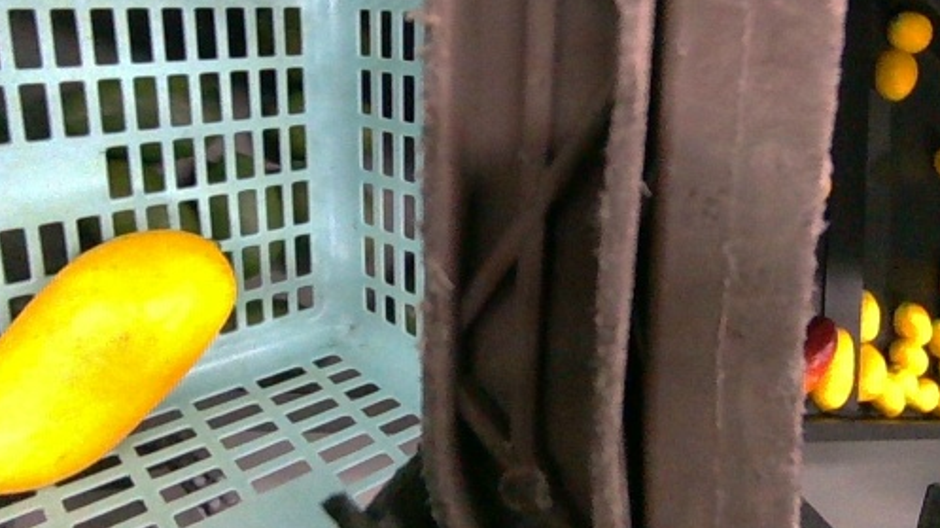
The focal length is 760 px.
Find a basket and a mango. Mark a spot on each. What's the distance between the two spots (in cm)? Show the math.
Basket: pixel (114, 122), depth ≈ 29.9 cm
Mango: pixel (76, 360), depth ≈ 25.7 cm
Gap across the image ≈ 8.7 cm
Depth gap = 29.9 - 25.7 = 4.2 cm
Total distance = sqrt(gap across the image^2 + depth gap^2) = sqrt(8.7^2 + 4.2^2) = 9.7 cm
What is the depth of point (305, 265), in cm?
36.4
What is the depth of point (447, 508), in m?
0.076
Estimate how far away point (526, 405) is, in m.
0.076
